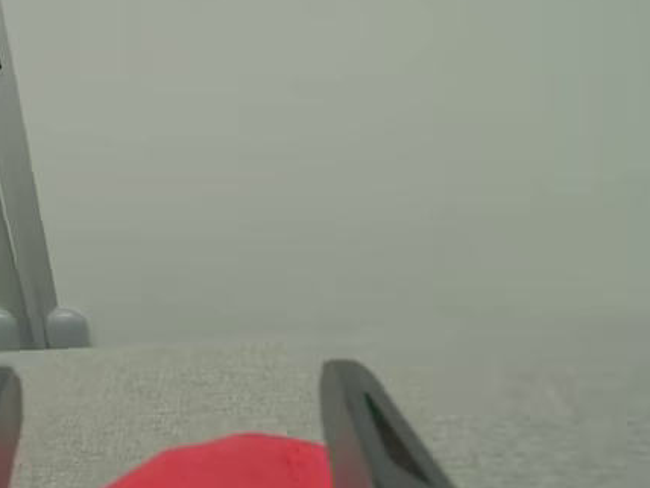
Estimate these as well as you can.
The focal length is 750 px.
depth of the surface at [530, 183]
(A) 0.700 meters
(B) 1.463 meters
(A) 0.700 meters
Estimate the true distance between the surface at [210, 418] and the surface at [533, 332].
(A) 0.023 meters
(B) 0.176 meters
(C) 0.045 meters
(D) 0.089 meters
(B) 0.176 meters
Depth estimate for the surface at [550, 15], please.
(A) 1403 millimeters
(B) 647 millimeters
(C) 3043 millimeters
(B) 647 millimeters
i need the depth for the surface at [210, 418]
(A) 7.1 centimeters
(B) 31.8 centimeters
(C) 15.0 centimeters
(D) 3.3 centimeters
(B) 31.8 centimeters
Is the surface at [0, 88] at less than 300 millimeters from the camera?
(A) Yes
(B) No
(B) No
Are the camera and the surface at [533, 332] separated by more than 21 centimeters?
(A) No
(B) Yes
(B) Yes
